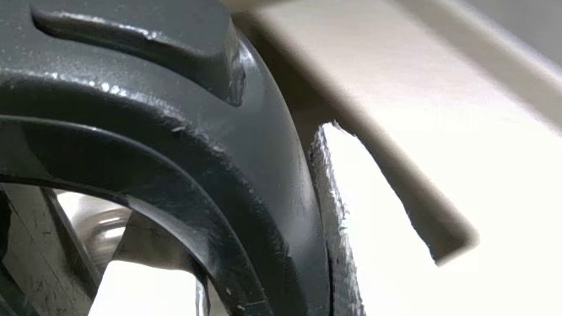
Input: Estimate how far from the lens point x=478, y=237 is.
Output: 50.6 cm.
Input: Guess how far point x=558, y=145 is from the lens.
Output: 57.2 cm.
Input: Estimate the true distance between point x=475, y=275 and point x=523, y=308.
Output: 4.3 cm.
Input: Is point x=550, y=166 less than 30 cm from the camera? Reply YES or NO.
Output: NO.
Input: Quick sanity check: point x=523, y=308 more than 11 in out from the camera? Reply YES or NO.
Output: YES.
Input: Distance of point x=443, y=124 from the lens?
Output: 60.2 cm.
